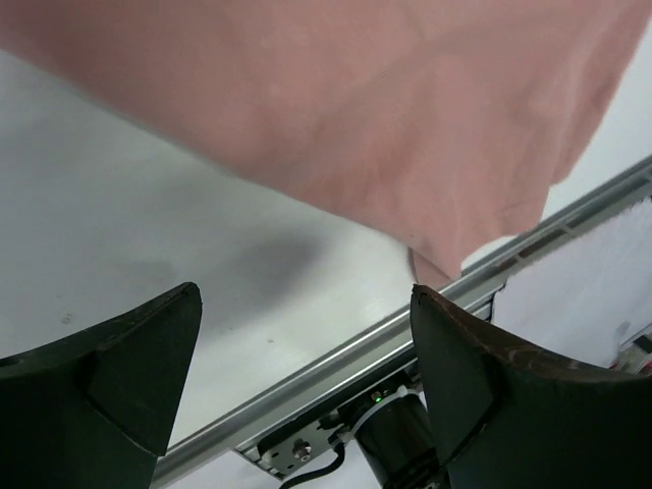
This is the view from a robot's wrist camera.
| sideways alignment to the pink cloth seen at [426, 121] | right by 0.05m |
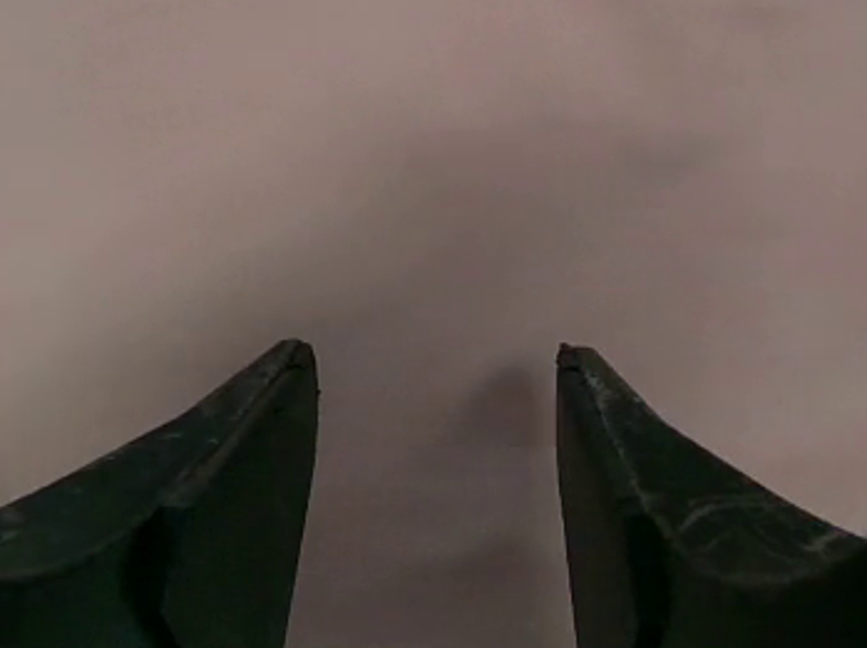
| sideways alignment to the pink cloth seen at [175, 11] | left by 0.05m |
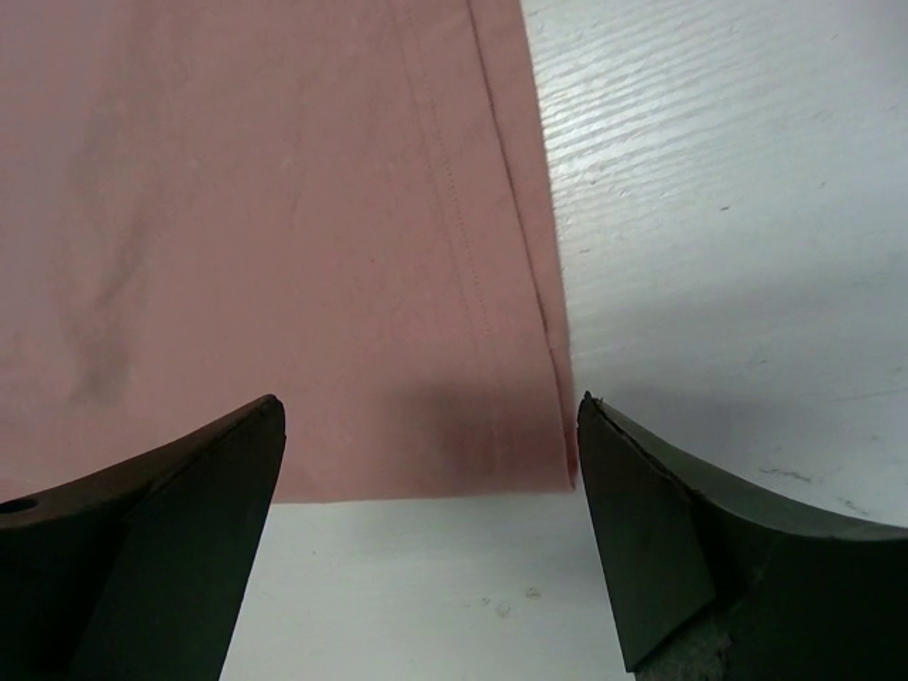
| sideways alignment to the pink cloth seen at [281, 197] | left by 0.06m |
